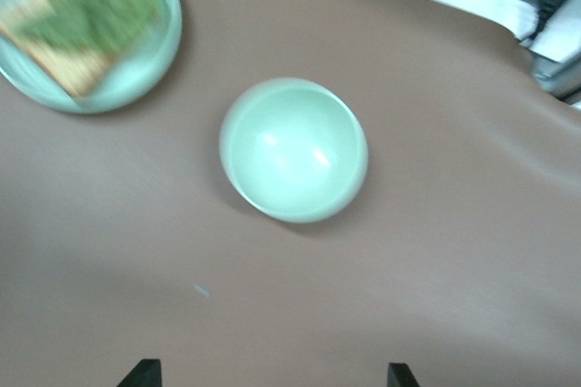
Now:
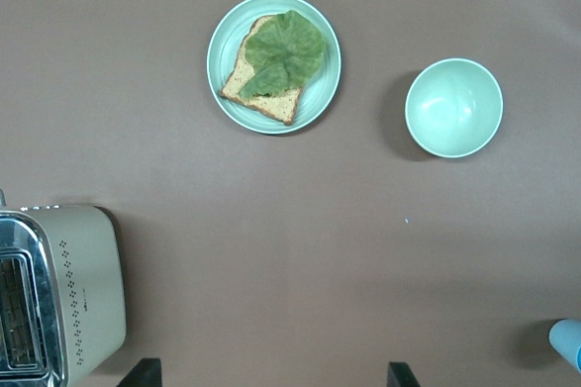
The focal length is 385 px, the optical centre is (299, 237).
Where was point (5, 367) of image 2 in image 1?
out of view
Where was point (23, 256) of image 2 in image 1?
out of view
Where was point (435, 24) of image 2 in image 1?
[317, 50]
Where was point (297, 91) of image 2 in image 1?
[101, 59]
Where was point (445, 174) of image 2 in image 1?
[274, 243]
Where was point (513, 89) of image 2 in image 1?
[391, 164]
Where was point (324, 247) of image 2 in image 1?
[68, 290]
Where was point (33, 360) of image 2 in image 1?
out of view
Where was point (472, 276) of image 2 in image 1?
out of view
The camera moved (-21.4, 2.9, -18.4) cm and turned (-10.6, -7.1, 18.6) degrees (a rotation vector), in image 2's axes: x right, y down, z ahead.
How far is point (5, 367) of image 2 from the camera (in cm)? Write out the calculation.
Same point in image 1: out of view, so can't triangulate
Estimated depth ~ 48.4 cm
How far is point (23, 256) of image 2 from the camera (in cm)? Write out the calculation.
Same point in image 1: out of view, so can't triangulate
Estimated depth ~ 45.6 cm
